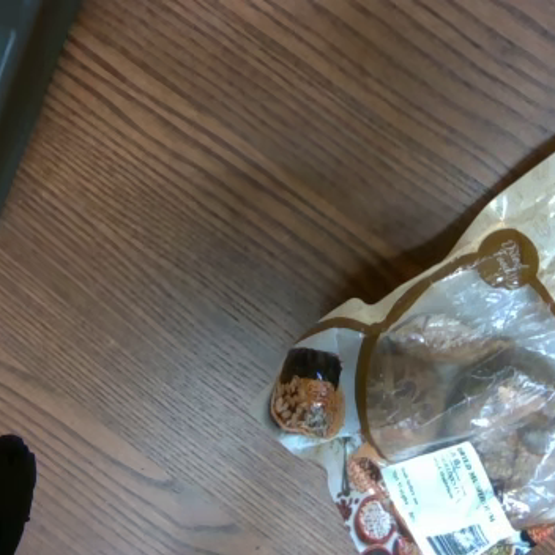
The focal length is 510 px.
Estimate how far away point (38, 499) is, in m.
0.288
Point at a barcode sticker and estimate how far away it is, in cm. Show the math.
Location: (453, 503)
Edge pixels: (405, 526), (489, 483)
Size in pixels = sqrt((489 - 405)^2 + (526 - 483)^2) = 94 px
True size ≈ 3.9 cm
Distance from the camera = focal length * true size / size in pixels = 510 * 3.9 / 94 = 21.2 cm
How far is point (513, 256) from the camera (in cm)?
19.3
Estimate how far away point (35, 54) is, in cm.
21.0
